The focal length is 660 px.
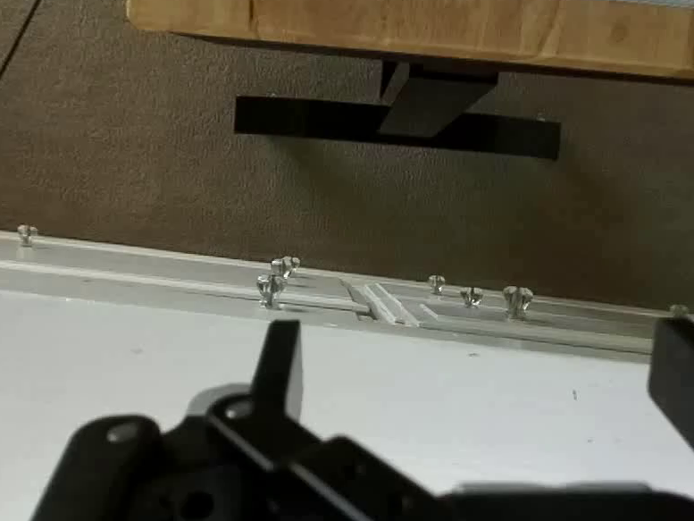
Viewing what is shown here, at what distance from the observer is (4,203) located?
1.312 m

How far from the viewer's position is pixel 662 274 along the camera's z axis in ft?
4.347

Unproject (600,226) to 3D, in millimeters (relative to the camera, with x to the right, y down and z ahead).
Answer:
(511, -68, 1312)

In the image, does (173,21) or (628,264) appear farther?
(628,264)

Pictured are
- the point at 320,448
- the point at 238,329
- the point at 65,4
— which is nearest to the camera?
the point at 320,448

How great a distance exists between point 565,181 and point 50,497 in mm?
1313

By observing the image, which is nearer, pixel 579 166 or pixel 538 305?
pixel 538 305

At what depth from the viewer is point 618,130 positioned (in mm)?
1292

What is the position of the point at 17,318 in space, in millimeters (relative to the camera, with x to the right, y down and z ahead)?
(-237, 42, 476)

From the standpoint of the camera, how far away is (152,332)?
0.479 metres

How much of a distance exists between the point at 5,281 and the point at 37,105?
0.927 m

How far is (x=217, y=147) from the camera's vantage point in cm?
129.3

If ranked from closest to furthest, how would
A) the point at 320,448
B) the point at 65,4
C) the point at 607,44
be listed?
the point at 320,448 < the point at 607,44 < the point at 65,4

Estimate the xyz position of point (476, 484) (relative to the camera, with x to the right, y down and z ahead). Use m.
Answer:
(0.097, 0.168, 0.491)

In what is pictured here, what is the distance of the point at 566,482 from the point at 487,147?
851 millimetres

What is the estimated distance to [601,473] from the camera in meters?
0.493

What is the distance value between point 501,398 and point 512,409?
0.039 feet

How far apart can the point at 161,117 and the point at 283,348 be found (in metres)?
1.241

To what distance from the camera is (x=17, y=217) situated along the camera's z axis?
51.73 inches

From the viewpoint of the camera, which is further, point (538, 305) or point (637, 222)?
point (637, 222)

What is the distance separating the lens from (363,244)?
1.312 m

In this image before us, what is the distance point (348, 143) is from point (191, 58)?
0.347 metres

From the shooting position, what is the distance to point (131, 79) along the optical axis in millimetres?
1285
